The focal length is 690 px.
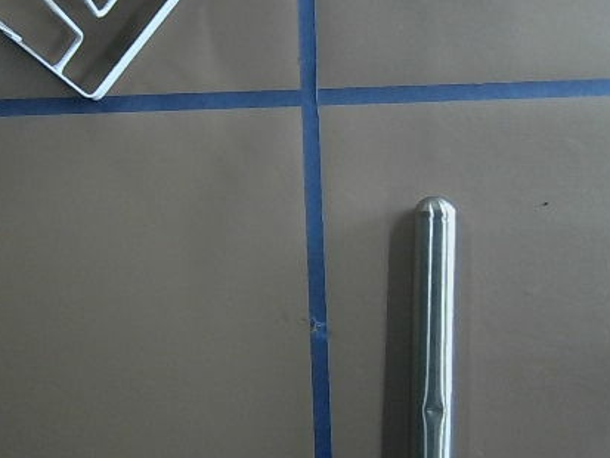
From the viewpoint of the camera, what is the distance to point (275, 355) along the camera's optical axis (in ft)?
1.31

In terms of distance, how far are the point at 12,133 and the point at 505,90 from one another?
0.28 metres

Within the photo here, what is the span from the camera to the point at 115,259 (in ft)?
1.28

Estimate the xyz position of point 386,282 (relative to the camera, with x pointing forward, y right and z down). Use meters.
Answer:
(0.404, 0.047, 0.031)

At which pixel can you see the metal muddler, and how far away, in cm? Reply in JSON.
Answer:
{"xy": [437, 380], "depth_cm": 39.3}

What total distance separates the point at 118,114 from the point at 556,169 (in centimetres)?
25.6

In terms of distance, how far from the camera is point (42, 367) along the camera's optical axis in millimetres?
391

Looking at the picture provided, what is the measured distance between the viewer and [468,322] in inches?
16.10

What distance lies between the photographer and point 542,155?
0.41 metres

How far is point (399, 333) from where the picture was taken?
15.98 inches

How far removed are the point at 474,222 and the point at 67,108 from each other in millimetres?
244

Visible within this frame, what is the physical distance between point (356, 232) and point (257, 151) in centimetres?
7.4

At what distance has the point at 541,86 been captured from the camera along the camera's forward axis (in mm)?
405

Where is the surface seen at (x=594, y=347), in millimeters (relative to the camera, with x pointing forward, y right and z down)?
(415, 170, 69)

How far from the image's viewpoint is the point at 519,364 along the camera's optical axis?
16.24 inches

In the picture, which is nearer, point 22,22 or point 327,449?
point 22,22
